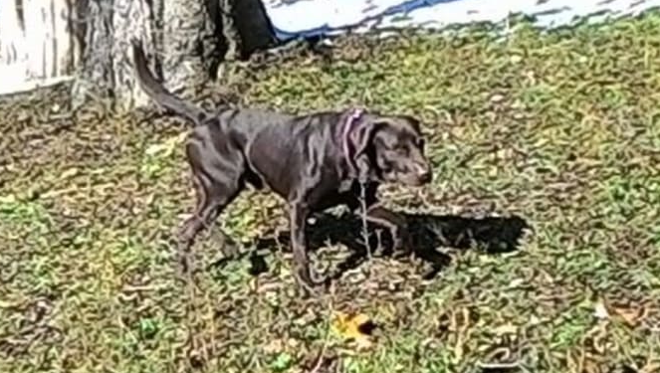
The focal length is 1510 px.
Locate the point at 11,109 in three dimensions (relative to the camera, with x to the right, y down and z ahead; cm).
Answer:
(-209, -50, 993)

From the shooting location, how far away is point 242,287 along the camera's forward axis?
6058mm

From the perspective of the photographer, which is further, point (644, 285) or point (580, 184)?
point (580, 184)

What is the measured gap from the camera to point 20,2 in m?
11.9

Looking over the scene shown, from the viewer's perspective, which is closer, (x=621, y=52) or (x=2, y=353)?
(x=2, y=353)

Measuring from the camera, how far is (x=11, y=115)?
9.74m

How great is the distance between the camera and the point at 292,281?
6014 mm

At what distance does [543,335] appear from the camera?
5.18 metres

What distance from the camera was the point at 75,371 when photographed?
5.49m

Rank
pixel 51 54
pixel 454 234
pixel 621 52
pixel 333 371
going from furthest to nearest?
pixel 51 54
pixel 621 52
pixel 454 234
pixel 333 371

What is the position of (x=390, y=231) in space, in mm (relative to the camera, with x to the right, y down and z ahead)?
(239, 176, 5941)

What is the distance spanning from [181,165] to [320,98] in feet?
3.75

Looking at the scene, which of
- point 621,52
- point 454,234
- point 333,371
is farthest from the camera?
point 621,52

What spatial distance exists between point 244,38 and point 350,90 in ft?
3.43

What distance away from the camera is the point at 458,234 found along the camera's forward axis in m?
6.29

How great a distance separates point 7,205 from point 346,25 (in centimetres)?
413

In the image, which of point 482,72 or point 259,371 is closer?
point 259,371

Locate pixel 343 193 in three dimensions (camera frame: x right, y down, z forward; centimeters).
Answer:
(5, 3, 575)

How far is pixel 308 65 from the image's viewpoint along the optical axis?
9.45 metres

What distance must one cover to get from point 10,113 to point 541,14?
3.56m

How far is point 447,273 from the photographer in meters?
5.88

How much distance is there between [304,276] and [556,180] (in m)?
1.49

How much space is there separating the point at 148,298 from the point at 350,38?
4.56 m
